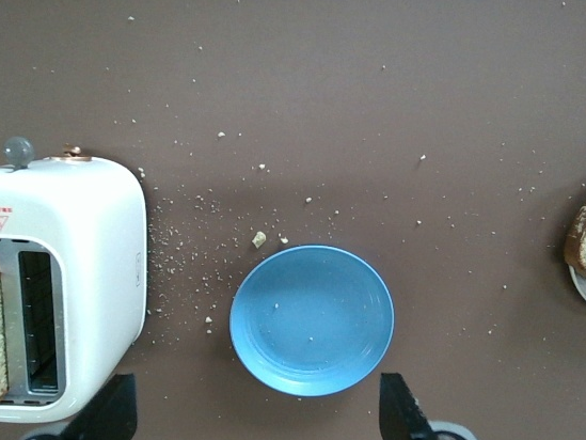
<question>xyz of the toaster relative to the camera, in millimeters, axes x right, y down, z forward.</question>
<answer>(-175, -4, 319)</answer>
